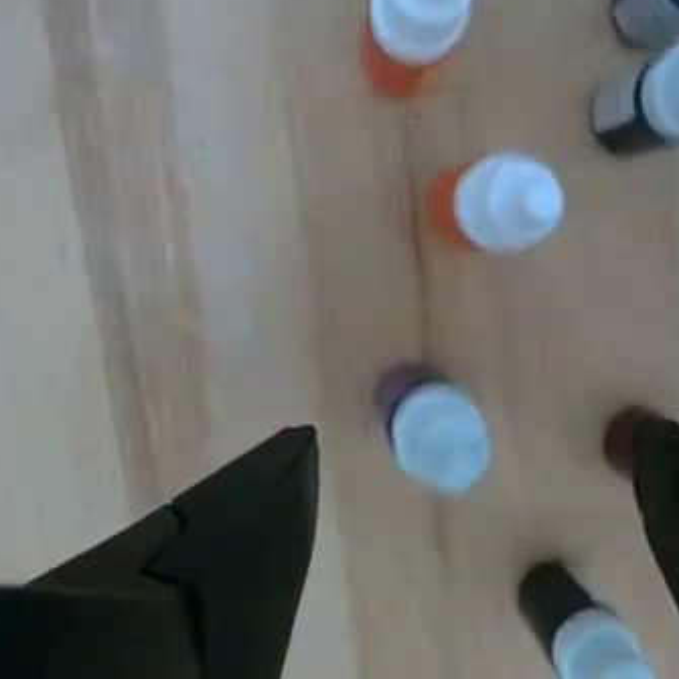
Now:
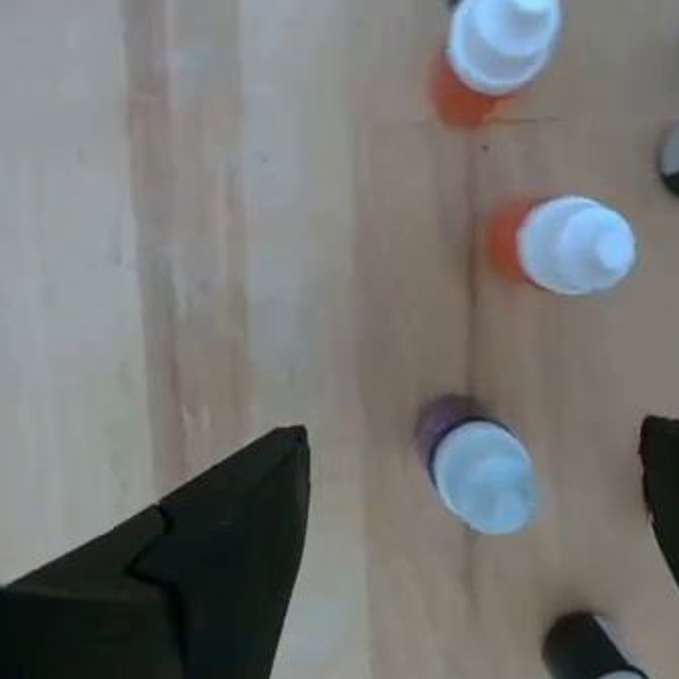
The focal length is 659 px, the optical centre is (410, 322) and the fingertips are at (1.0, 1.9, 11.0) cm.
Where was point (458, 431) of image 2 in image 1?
[412, 396]
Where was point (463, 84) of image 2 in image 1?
[389, 56]
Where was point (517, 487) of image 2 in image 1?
[473, 444]
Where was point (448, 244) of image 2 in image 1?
[391, 214]
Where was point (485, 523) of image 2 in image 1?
[443, 481]
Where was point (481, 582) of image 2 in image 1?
[452, 542]
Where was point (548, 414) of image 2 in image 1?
[499, 371]
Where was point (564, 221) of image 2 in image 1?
[494, 179]
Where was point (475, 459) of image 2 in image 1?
[430, 421]
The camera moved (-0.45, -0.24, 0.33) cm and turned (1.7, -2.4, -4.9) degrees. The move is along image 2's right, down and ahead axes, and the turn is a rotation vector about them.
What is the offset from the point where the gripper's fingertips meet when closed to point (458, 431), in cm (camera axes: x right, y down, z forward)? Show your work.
Match in image 1: (412, 396)
Lens distortion: small
With the camera's turn undone = (412, 396) rotated by (-1.7, 2.4, 4.9) degrees = (432, 417)
Parallax in x = 432 - 458 = -26 px
Pixels from centre = 432 - 410 = 22 px
Depth = (focal length · move right - pixels from centre · move ahead) / parallax = (659 · (-0.45) - 22 · 0.33) / (-26) = (-296.55 - 7.26) / (-26) = -303.81 / (-26) = 11.7 cm
Right of the camera = (x - centre x) · depth / focal length = (458 - 410) · 11.7 / 659 = 0.9 cm
Down from the camera = (y - centre y) · depth / focal length = (431 - 322) · 11.7 / 659 = 1.9 cm
From the fingertips = (right, down, depth) - fingertips = (0.9, 1.9, 11.7) - (1.0, 1.9, 11.0) = (-0.1, 0.0, 0.7) cm
Is that point where the fingertips would close? maybe
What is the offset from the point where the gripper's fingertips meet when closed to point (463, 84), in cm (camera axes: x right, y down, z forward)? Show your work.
Match in image 1: (389, 56)
Lens distortion: small
With the camera's turn undone = (389, 56) rotated by (-1.7, 2.4, 4.9) degrees = (438, 79)
Parallax in x = 438 - 463 = -25 px
Pixels from centre = 438 - 410 = 28 px
Depth = (focal length · move right - pixels from centre · move ahead) / parallax = (659 · (-0.45) - 28 · 0.33) / (-25) = (-296.55 - 9.24) / (-25) = -305.79 / (-25) = 12.2 cm
Right of the camera = (x - centre x) · depth / focal length = (463 - 410) · 12.2 / 659 = 1.0 cm
Down from the camera = (y - centre y) · depth / focal length = (84 - 322) · 12.2 / 659 = -4.4 cm
From the fingertips = (right, down, depth) - fingertips = (1.0, -4.4, 12.2) - (1.0, 1.9, 11.0) = (0.0, -6.3, 1.2) cm
Is that point where the fingertips would close? no
